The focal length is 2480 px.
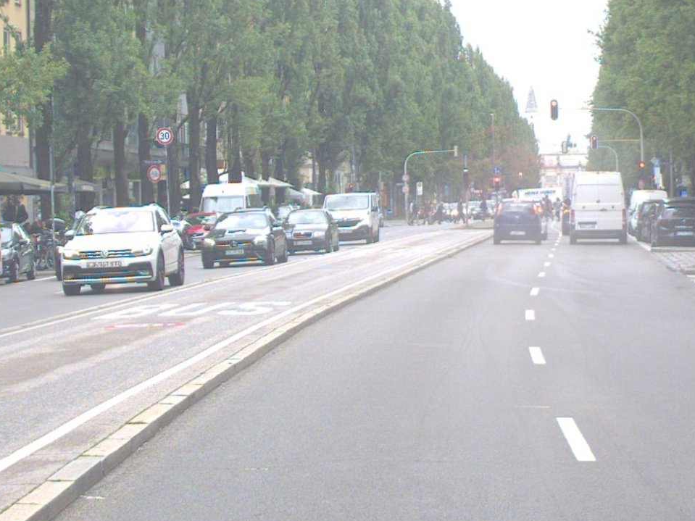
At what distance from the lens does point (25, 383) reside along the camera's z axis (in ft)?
64.7

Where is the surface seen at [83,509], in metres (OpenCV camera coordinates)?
(-1.29, 1.22, 12.20)

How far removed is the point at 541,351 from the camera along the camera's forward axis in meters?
25.0

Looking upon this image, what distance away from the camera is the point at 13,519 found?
445 inches

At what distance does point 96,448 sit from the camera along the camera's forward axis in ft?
47.3

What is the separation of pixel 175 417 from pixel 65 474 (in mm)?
3481

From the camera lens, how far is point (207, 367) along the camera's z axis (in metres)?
21.4

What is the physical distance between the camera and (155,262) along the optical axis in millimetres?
46345

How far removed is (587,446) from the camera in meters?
15.5

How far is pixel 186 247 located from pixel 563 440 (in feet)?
102

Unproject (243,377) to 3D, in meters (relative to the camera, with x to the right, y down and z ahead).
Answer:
(-0.88, 0.99, 21.09)

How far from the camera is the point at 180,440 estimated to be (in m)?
15.8

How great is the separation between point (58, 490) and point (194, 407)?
4997mm

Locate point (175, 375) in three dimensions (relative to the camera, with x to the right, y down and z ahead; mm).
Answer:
(-1407, 938, 20357)

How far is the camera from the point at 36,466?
13742 millimetres
